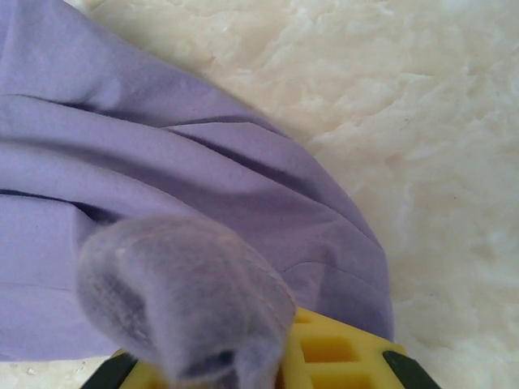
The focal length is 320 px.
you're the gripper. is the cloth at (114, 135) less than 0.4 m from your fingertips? Yes
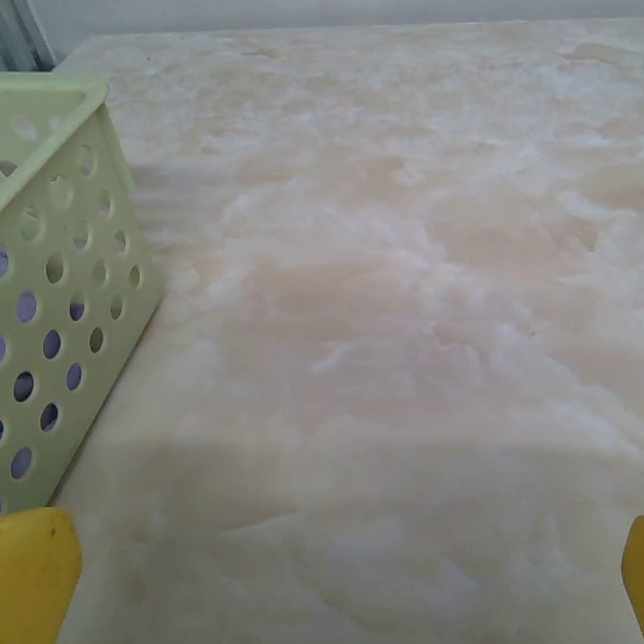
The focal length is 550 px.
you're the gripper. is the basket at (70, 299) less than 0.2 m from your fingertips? Yes
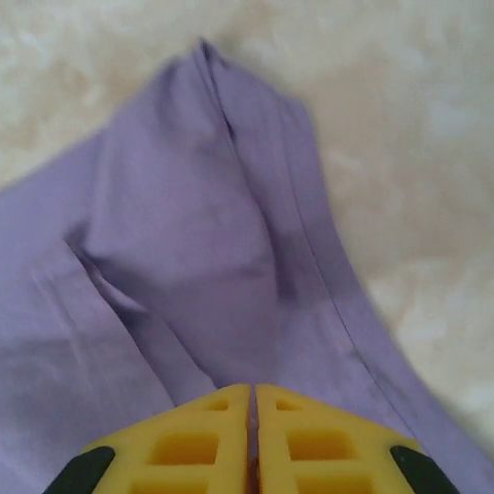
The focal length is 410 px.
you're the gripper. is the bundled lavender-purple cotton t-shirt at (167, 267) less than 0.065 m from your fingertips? No
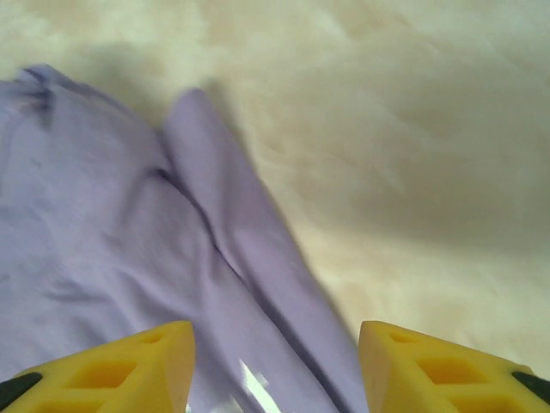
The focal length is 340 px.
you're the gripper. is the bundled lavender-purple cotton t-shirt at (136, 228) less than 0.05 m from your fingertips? No
